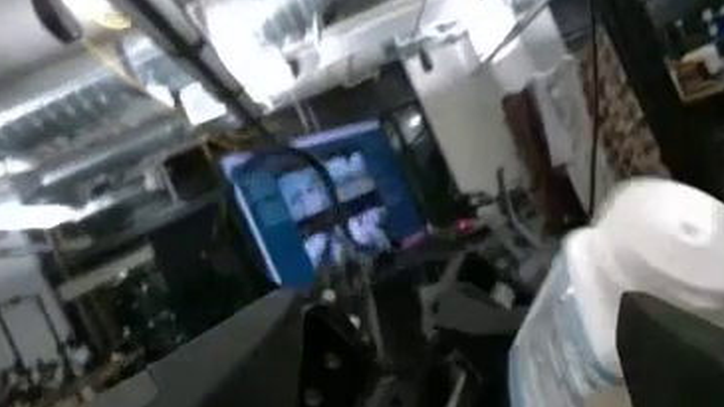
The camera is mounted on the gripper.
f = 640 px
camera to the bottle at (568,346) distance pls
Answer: approx. 16.5 centimeters
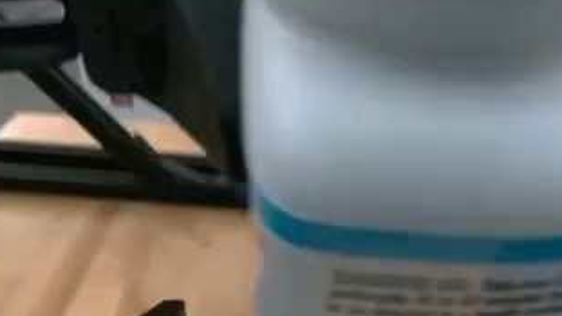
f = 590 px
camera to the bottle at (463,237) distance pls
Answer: approx. 5.0 centimeters
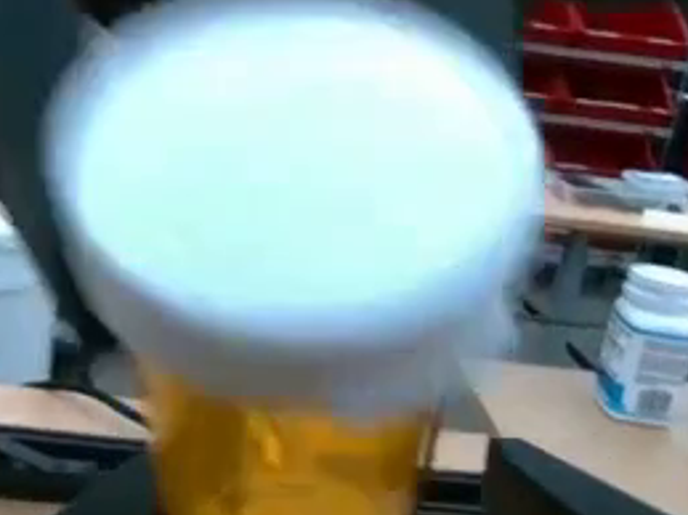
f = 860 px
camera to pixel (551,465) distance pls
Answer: approx. 9.8 centimeters
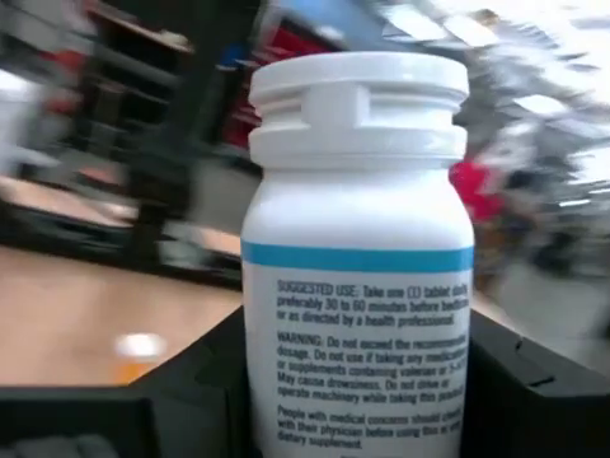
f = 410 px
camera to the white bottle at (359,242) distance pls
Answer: approx. 5.8 centimeters
